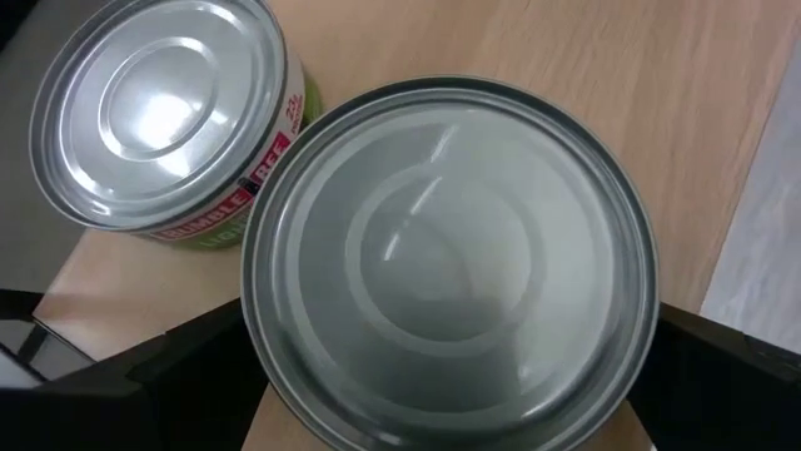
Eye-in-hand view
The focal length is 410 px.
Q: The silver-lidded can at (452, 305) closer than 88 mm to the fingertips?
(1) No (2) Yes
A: (2)
